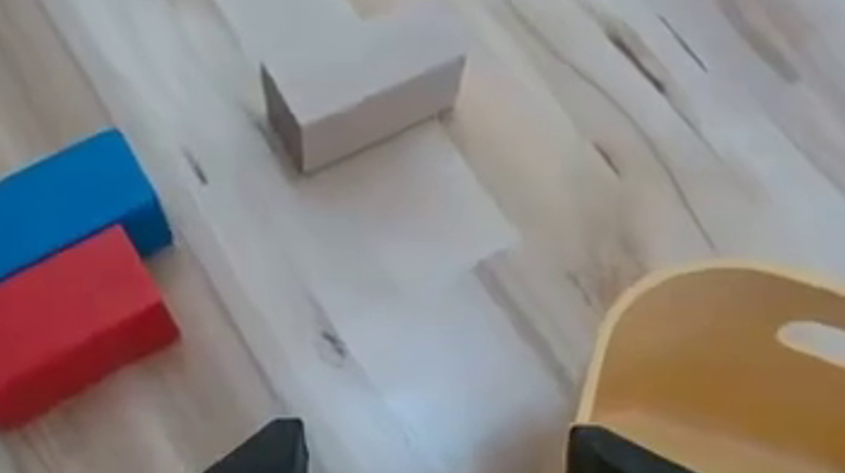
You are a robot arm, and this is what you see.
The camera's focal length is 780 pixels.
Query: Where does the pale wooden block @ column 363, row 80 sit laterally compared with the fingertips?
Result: Left: 1.3 centimeters
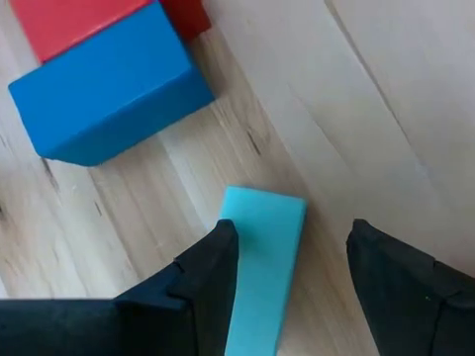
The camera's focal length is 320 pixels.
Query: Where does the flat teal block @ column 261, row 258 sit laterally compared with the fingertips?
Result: Left: 1.0 centimeters
